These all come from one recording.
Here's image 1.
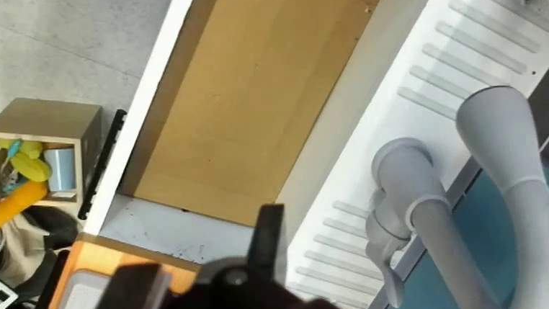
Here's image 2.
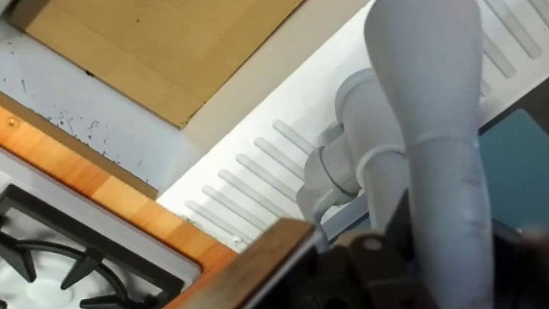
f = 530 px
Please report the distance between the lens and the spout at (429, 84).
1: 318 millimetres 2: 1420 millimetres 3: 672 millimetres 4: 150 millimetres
4
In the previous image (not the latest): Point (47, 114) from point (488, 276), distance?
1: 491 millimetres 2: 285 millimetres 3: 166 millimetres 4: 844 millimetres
4
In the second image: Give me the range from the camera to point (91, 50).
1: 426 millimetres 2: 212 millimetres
1
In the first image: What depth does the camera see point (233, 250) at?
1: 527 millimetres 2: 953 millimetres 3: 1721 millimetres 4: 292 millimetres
1
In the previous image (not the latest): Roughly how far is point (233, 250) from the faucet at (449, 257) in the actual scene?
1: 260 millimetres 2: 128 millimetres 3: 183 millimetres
1
